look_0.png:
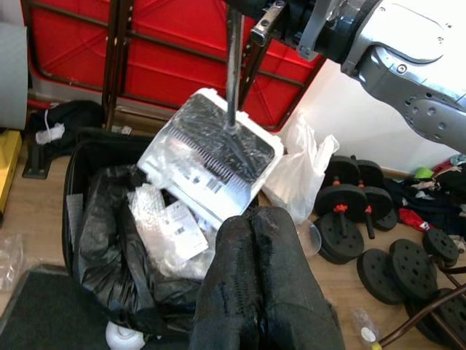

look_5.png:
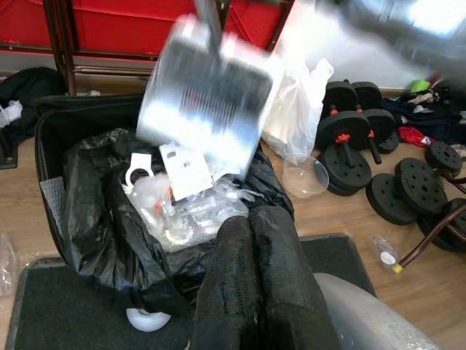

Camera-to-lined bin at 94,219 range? Roughly 55.4cm
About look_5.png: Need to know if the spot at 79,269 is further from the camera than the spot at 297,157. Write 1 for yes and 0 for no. 0
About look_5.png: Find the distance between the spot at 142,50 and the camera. Roughly 85.6cm
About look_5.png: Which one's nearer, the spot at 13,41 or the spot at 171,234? The spot at 171,234
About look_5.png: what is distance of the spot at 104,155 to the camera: Roughly 65.7cm
